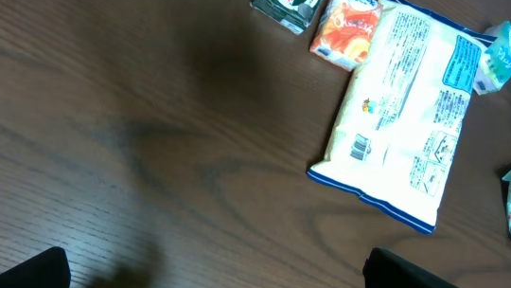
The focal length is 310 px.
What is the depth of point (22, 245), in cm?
24.6
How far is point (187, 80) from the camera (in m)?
0.288
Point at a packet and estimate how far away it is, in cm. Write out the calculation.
Pixel: (349, 19)
Edges: (323, 16), (371, 38)
Apparent span = √((371 - 323)² + (38 - 16)²) = 53 px
Actual span ≈ 5.3 cm
Distance = focal length · actual span / apparent span = 310 · 5.3 / 53 = 31.0 cm
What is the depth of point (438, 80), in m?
0.302
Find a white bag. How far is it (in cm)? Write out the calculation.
Pixel: (392, 147)
Edges: (349, 86), (459, 132)
Apparent span = √((459 - 349)² + (132 - 86)²) = 119 px
Actual span ≈ 11.6 cm
Distance = focal length · actual span / apparent span = 310 · 11.6 / 119 = 30.2 cm
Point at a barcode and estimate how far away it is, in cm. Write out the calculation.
Pixel: (360, 147)
Edges: (356, 159), (365, 137)
Apparent span = √((365 - 356)² + (159 - 137)²) = 24 px
Actual span ≈ 2.2 cm
Distance = focal length · actual span / apparent span = 310 · 2.2 / 24 = 28.4 cm
